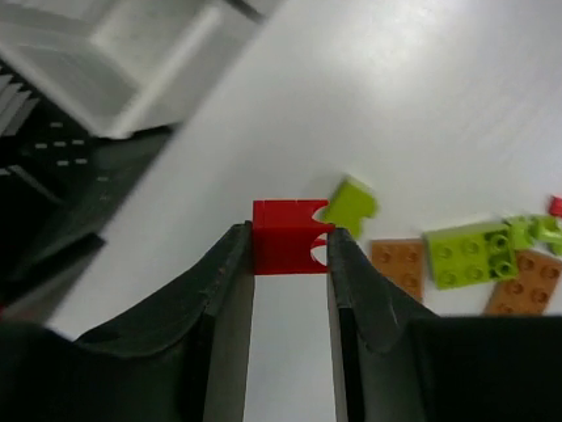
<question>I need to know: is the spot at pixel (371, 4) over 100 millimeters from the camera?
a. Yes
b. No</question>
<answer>a.</answer>
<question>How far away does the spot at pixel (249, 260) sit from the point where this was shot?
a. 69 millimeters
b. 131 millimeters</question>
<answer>b.</answer>
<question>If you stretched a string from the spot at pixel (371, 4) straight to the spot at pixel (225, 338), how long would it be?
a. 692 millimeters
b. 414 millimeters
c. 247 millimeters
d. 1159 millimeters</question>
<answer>c.</answer>
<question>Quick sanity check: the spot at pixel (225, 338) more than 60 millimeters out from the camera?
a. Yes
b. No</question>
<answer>a.</answer>
